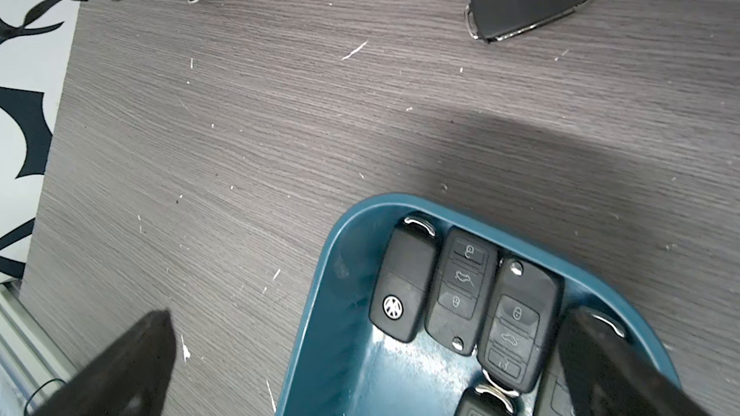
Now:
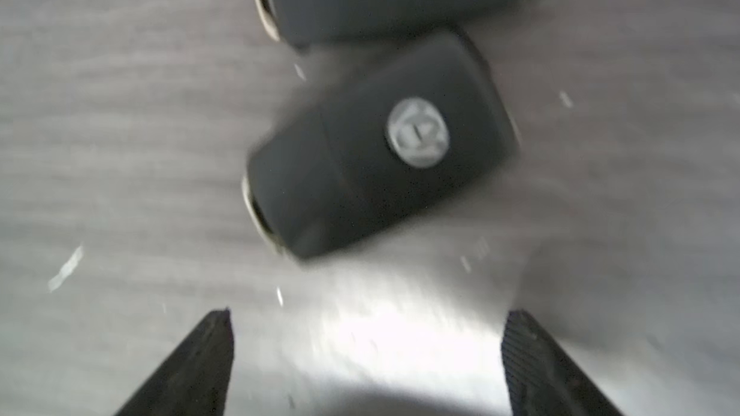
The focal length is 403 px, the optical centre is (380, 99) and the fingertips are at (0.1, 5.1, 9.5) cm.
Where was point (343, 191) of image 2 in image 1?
[513, 4]
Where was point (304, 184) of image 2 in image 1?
[496, 0]
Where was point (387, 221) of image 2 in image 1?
[529, 16]
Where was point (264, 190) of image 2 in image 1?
[479, 2]
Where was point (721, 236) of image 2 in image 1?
[685, 69]
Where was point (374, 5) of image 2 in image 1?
out of view
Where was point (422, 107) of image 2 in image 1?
out of view
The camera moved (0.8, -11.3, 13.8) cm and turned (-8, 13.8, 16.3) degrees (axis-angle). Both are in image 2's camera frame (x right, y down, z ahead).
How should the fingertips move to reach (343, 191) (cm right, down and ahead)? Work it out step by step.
Match in image 1: (513, 4)
Lens distortion: small, but non-square pixels can throw off triangulation
Depth by eye ≈ 9.1 cm
Right of the camera ≈ -0.8 cm
Down from the camera ≈ 1.9 cm
Offset = (right, down, depth) − fingertips = (-0.8, 1.9, 9.1) − (0.1, 5.1, 9.5) = (-0.9, -3.2, -0.4) cm
Between the fingers? no
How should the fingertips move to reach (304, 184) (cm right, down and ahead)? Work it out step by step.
Match in image 1: (496, 0)
Lens distortion: small, but non-square pixels can throw off triangulation
Depth by eye ≈ 9.3 cm
Right of the camera ≈ -1.8 cm
Down from the camera ≈ 1.8 cm
Offset = (right, down, depth) − fingertips = (-1.8, 1.8, 9.3) − (0.1, 5.1, 9.5) = (-1.9, -3.3, -0.2) cm
Between the fingers? no
